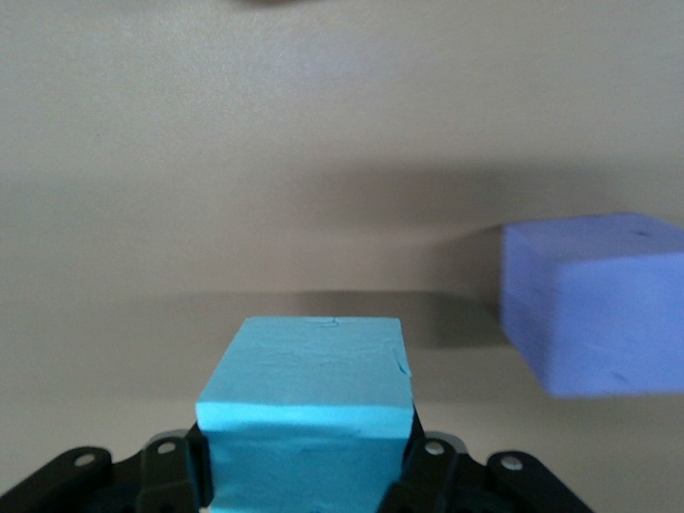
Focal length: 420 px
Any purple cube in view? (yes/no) Yes.
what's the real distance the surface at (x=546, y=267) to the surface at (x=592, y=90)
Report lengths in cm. Approximately 9.2 cm.
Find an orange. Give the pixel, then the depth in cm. No orange in view, so I can't say.
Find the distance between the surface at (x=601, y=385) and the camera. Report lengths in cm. 16.9 cm, roughly.
